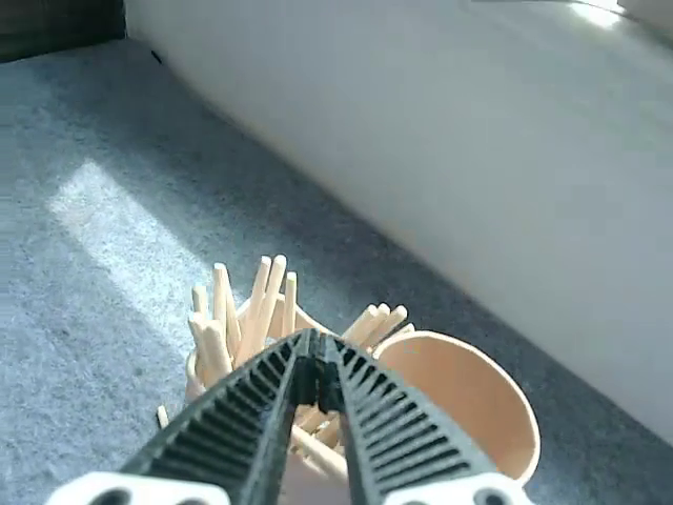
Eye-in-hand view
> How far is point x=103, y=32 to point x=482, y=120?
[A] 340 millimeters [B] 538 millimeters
[B]
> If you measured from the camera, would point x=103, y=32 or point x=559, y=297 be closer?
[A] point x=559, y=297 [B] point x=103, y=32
[A]
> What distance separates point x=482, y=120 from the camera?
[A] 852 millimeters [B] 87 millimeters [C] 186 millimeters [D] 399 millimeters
[D]
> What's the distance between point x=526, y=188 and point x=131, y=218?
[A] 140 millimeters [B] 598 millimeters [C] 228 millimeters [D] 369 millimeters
[D]
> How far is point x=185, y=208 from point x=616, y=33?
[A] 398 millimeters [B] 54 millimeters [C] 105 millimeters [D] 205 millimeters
[A]
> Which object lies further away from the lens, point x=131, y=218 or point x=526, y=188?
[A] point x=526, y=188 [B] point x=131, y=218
[B]
